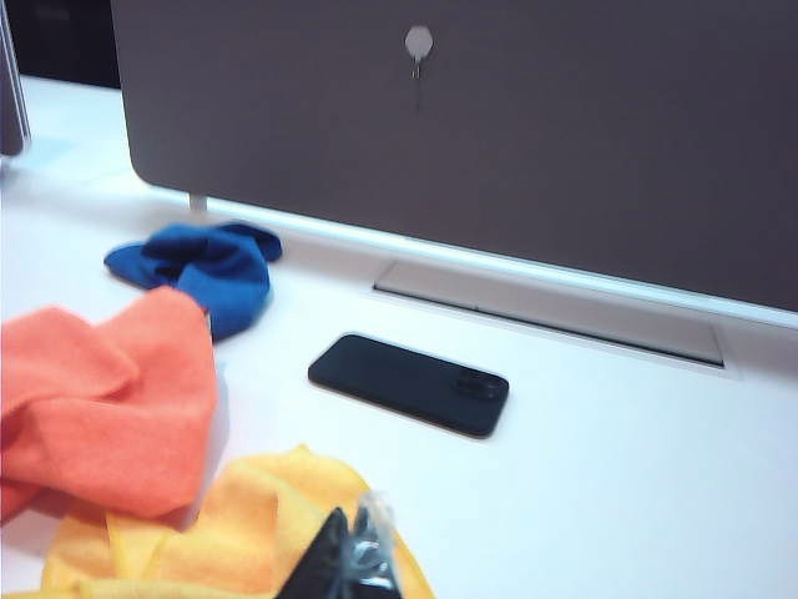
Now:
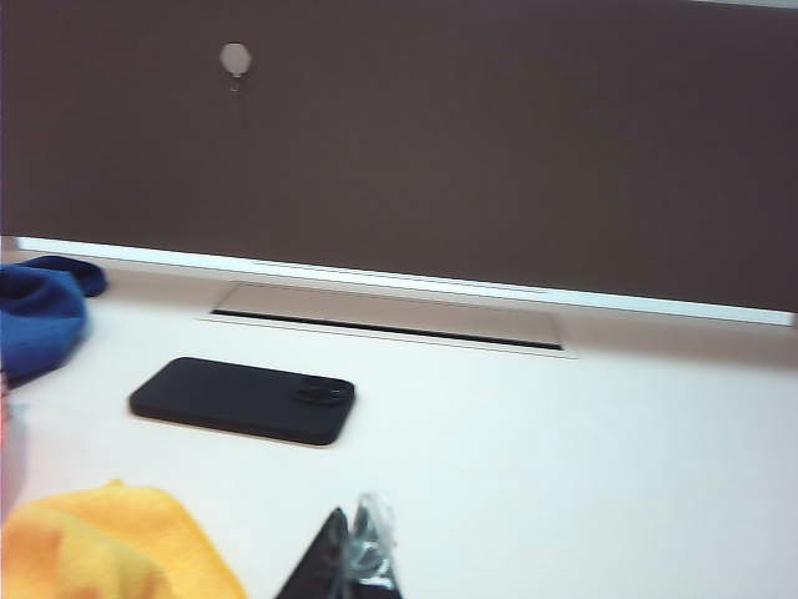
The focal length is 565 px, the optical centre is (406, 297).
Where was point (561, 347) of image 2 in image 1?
[723, 363]
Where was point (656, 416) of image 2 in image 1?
out of view
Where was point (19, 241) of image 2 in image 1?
[203, 201]
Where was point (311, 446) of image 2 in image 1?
[468, 437]
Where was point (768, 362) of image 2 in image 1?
out of view
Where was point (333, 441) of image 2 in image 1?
[488, 435]
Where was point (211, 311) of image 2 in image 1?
[371, 288]
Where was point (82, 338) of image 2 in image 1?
[266, 304]
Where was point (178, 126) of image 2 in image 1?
[355, 108]
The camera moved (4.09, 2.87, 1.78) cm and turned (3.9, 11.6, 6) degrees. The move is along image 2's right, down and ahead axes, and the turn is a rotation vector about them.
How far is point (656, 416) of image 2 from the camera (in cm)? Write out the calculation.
In image 1: out of view, so can't triangulate
Estimated depth ~ 48.4 cm
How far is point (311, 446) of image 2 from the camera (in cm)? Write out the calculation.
In image 1: (468, 437)
Lens distortion: small
With the camera's turn undone = (468, 437) rotated by (-3.9, -11.6, -6) degrees = (370, 477)
Disparity in x = 370 - 311 = 59 px
Pixels from centre = 370 - 406 = -36 px
Depth = (focal length * move right - pixels from centre * move ahead) / disparity = (565 * 4.09 - (-36) * 1.78) / 59 = (2310.85 - (-64.08)) / 59 = 2374.93 / 59 = 40.3 cm
